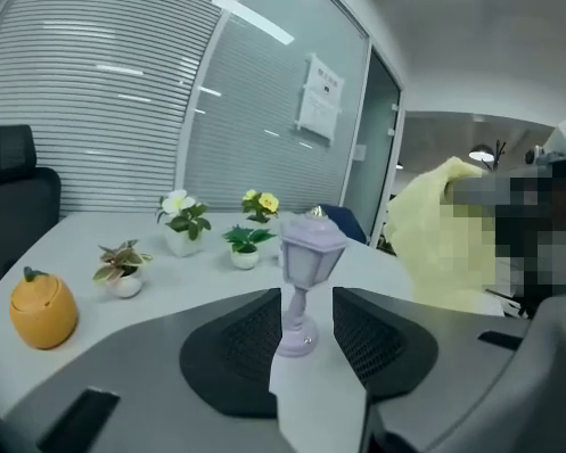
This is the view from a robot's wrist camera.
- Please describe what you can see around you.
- A white table in an office-like room holds several small potted plants, an orange pumpkin-shaped container and a pale purple lantern-shaped lamp between the gripper's dark fingers. Something pale yellow that looks like cloth is on the right. Behind the table are glass panels with blinds and a dark chair.
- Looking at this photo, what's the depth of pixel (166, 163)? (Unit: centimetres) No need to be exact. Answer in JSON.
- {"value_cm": 59}
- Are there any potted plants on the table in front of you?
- Yes, there are several small potted plants on the table.
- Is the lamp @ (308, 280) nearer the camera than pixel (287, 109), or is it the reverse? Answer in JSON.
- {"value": "lamp @ (308, 280)"}
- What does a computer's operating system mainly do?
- Manages hardware and runs programs
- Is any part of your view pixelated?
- Yes, a patch on the right.
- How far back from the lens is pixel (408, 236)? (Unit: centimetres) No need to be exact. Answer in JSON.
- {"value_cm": 15}
